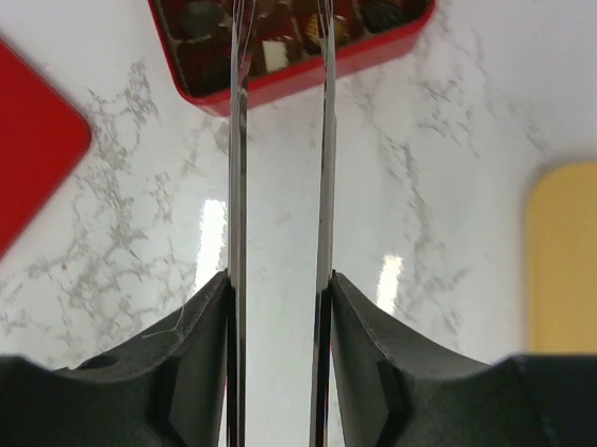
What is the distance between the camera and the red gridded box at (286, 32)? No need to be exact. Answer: Approximately 30 centimeters.
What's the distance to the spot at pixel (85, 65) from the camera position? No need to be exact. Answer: Close to 35 centimeters.
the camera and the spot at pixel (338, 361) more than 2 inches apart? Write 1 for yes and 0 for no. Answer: 1
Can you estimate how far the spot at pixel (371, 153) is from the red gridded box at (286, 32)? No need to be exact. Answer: 11 centimeters or so.
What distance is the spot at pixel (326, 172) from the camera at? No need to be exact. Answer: The depth is 33 centimeters.
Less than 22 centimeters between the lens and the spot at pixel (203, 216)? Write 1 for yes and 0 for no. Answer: 0
